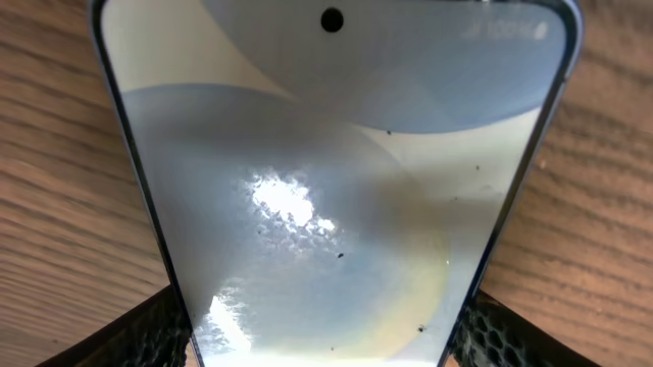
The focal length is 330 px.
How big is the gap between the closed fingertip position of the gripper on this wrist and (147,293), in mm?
52

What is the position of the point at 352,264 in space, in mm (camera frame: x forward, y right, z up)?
(73, 5, -18)

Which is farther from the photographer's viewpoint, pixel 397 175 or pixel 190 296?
pixel 190 296

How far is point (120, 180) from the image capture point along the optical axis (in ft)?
0.250

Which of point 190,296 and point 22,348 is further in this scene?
point 22,348

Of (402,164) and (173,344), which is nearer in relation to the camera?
(402,164)

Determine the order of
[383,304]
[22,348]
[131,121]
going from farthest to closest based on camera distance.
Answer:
[22,348] → [383,304] → [131,121]

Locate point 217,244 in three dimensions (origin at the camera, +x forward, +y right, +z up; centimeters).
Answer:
(7.1, -2.3, -1.3)

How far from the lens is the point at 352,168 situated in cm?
6.0

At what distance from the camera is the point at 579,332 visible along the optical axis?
10.4 centimetres

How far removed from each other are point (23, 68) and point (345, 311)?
8.4 cm

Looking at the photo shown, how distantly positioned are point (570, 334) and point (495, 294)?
0.116 feet

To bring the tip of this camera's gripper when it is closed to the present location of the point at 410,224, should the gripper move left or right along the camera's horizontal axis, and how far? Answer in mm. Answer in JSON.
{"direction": "right", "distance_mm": 18}

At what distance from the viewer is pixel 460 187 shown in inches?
2.44

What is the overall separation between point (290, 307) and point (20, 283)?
82mm

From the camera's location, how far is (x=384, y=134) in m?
0.056

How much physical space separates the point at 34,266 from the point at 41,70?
0.060m

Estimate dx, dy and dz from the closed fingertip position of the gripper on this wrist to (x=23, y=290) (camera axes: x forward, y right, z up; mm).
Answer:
(3, -89, 2)

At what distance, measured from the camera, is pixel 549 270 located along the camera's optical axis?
8.9 cm

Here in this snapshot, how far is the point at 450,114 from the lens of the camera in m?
0.054

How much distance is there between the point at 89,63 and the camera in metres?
0.062

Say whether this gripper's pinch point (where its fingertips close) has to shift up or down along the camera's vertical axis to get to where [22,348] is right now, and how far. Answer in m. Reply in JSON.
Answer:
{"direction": "down", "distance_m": 0.023}

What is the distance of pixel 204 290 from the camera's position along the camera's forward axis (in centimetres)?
7.9

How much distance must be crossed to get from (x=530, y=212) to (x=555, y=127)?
22mm

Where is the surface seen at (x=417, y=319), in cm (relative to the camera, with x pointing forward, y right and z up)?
(8.3, 2.3, -3.4)

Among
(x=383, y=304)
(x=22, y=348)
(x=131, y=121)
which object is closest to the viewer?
(x=131, y=121)
